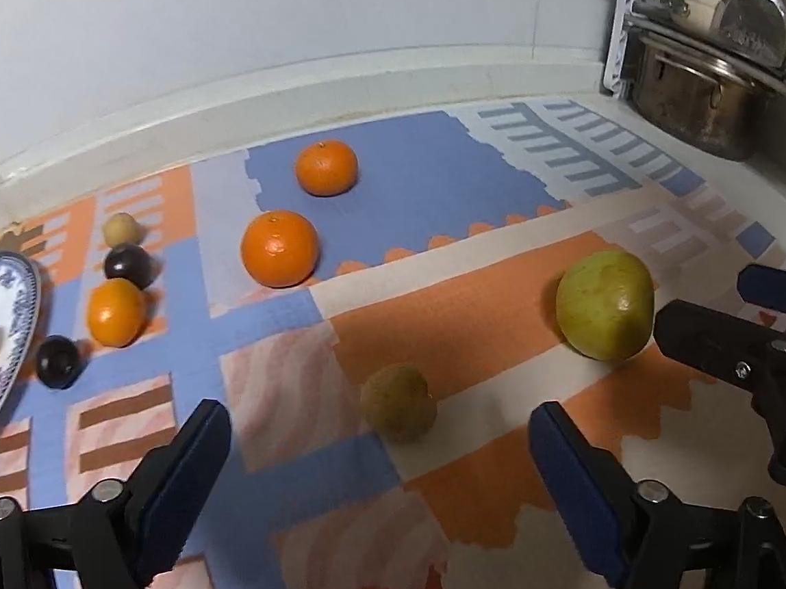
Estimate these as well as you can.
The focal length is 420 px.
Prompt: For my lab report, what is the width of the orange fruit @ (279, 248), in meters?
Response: About 0.040 meters

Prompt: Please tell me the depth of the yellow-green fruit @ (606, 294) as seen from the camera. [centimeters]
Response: About 15.2 centimeters

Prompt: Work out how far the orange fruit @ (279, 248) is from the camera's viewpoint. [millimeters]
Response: About 199 millimeters

